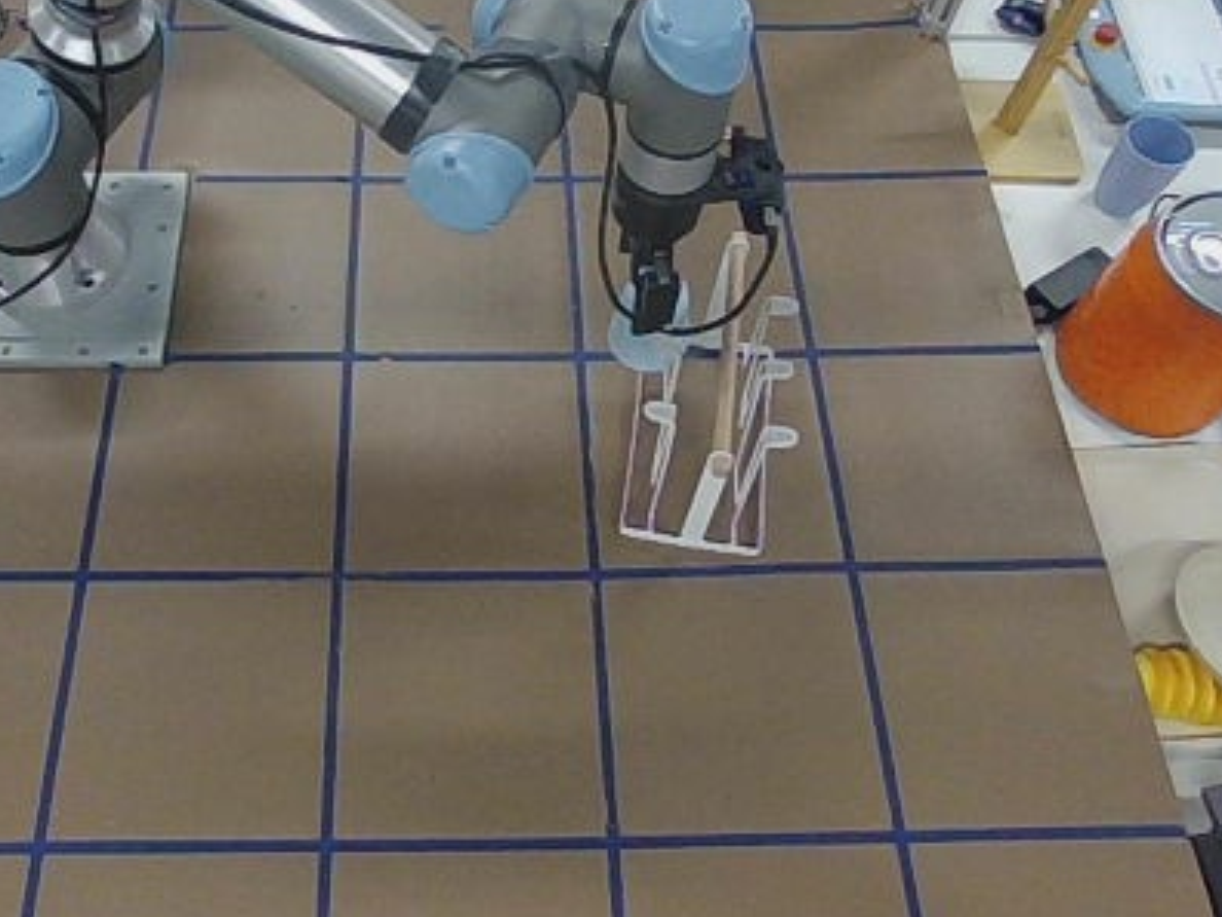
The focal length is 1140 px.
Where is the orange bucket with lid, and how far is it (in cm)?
(1171, 319), 107.8 cm
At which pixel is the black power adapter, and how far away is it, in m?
(1041, 301), 1.261 m
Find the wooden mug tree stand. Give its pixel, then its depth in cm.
(1032, 109), 141.9 cm
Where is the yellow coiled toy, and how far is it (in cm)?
(1177, 686), 104.1 cm
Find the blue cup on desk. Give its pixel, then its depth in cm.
(1152, 149), 130.7 cm
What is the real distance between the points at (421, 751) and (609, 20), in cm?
61.2
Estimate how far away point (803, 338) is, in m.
1.186
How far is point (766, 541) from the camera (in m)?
1.071
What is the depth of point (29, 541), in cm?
108.2
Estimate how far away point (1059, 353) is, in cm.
123.0
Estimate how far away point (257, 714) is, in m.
1.000
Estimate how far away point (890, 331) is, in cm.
118.9
